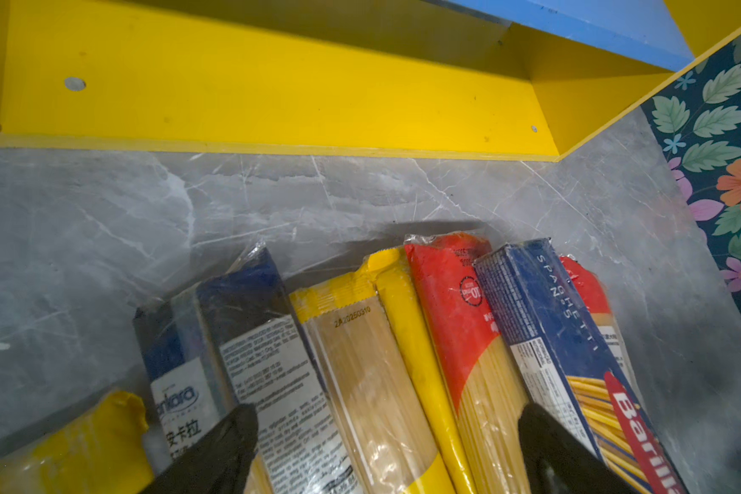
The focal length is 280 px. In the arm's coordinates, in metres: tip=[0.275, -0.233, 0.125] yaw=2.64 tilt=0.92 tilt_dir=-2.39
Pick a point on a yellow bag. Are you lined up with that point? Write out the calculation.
Yellow bag: pixel (361, 379)
Where the gripper would land, going straight down: (335, 406)
Error right in the picture ~ 0.016 m
Error up in the picture ~ 0.014 m
Picture right, in the arm's axes = (cos(yaw), sin(yaw)) = (cos(2.64), sin(2.64)) = (-0.877, 0.481)
Picture up, in the arm's axes = (-sin(yaw), cos(yaw)) = (-0.481, -0.877)
Move = error right * picture right + error up * picture up = 0.016 * (-0.877, 0.481) + 0.014 * (-0.481, -0.877) = (-0.021, -0.005) m
Goal = tip + move = (0.275, -0.233) + (-0.021, -0.005) = (0.254, -0.238) m
Length of the move = sqrt((-0.021)**2 + (-0.005)**2) = 0.022 m
Lined up (within 0.02 m)? 0.022 >= 0.02, so no
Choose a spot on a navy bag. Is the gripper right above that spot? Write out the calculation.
Navy bag: pixel (246, 344)
Where the gripper would land, going straight down: (335, 406)
Error right in the picture ~ -0.050 m
Error up in the picture ~ 0.029 m
Picture right, in the arm's axes = (cos(yaw), sin(yaw)) = (cos(2.64), sin(2.64)) = (-0.877, 0.481)
Picture up, in the arm's axes = (-sin(yaw), cos(yaw)) = (-0.481, -0.877)
Move = error right * picture right + error up * picture up = -0.050 * (-0.877, 0.481) + 0.029 * (-0.481, -0.877) = (0.030, -0.049) m
Goal = tip + move = (0.275, -0.233) + (0.030, -0.049) = (0.305, -0.282) m
Length of the move = sqrt(0.030**2 + (-0.049)**2) = 0.057 m
Lined up (within 0.02 m)? 0.057 >= 0.02, so no
